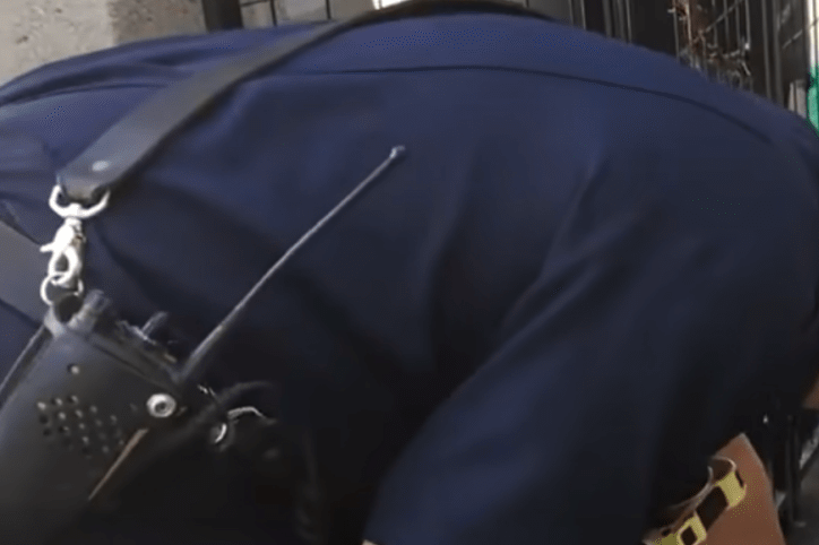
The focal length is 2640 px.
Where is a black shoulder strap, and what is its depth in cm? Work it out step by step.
Position in the image: (220, 80)
Edges: (57, 174), (517, 3)
Apparent size = √((517 - 57)² + (174 - 3)²) = 491 px
Real size ≈ 31.0 cm
Depth = focal length × real size / apparent size = 2640 × 31.0 / 491 = 166.7 cm
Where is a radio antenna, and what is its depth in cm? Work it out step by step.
Position in the image: (281, 261)
Edges: (178, 375), (398, 147)
Apparent size = √((398 - 178)² + (375 - 147)²) = 317 px
Real size ≈ 19.8 cm
Depth = focal length × real size / apparent size = 2640 × 19.8 / 317 = 164.9 cm
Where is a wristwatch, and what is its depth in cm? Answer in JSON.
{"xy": [699, 512], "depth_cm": 199.7}
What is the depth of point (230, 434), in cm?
166.2
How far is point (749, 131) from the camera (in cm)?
171.7
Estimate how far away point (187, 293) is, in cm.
166.1
